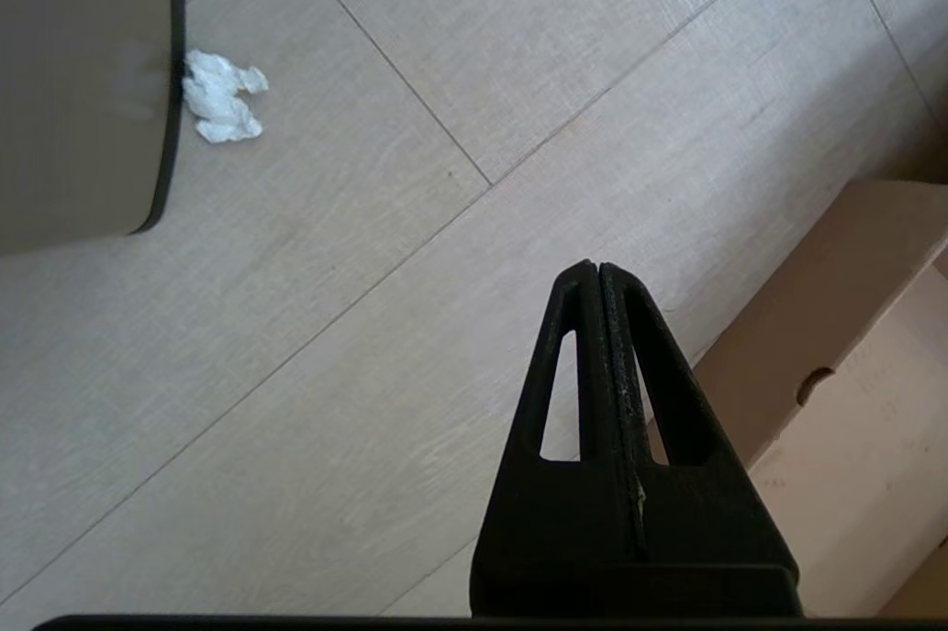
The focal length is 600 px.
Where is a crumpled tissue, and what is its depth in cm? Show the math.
Position in the image: (221, 97)
Opposite edges: (216, 143), (228, 59)
Apparent size = sqrt((228 - 216)^2 + (143 - 59)^2) = 85 px
True size: about 5.6 cm
Distance = focal length * true size / apparent size = 600 * 5.6 / 85 = 39.5 cm
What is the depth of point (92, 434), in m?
0.454
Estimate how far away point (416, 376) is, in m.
0.479
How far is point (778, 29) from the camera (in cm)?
44.7
